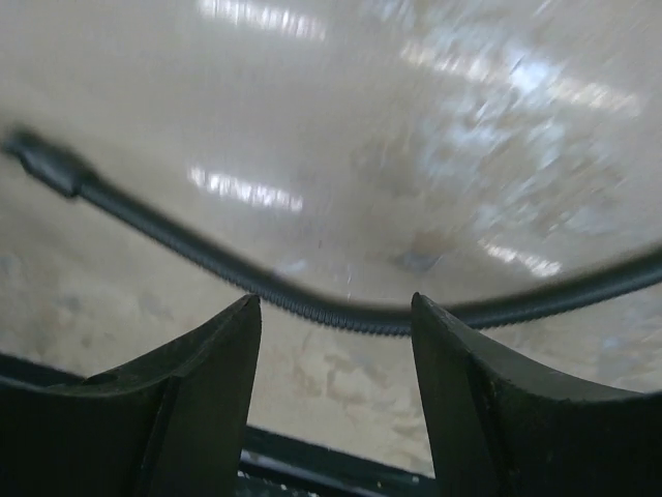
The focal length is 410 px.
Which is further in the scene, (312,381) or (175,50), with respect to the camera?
(312,381)

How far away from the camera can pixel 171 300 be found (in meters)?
0.246

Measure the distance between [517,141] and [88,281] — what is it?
25.6 centimetres

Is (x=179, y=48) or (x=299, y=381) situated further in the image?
(x=299, y=381)

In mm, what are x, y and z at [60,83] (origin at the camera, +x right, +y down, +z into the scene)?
(-146, -90, 211)

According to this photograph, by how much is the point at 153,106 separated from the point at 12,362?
0.217 m

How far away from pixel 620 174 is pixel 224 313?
18.5 centimetres

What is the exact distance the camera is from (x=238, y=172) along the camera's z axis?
213 millimetres

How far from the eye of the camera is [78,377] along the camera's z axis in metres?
0.279

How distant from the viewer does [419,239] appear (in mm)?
211

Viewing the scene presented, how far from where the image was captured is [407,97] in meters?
0.189

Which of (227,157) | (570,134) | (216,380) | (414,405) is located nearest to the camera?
(216,380)

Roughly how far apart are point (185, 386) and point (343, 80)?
0.160m

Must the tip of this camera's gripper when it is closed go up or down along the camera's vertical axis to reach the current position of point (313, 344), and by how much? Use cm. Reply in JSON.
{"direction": "down", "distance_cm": 3.5}

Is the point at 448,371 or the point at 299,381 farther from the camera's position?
the point at 299,381

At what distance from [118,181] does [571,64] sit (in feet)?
0.765

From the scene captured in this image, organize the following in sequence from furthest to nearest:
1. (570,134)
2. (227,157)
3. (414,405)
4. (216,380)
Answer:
(414,405) → (227,157) → (570,134) → (216,380)

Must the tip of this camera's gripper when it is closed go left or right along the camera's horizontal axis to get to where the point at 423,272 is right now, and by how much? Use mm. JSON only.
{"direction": "right", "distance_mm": 46}

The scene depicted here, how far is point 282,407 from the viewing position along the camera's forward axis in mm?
261

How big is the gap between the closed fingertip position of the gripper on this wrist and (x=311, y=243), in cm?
7.6

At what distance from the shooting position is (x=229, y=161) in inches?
8.34

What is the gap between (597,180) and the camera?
189 millimetres

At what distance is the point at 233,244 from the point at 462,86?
0.142 metres

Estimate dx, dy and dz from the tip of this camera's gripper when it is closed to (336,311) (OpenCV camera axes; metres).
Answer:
(0.000, 0.014, 0.081)

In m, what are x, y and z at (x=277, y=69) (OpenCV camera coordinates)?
(-0.029, -0.088, 0.193)

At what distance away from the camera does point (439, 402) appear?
106mm

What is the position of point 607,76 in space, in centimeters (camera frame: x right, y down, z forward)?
(11.6, -7.7, 17.4)
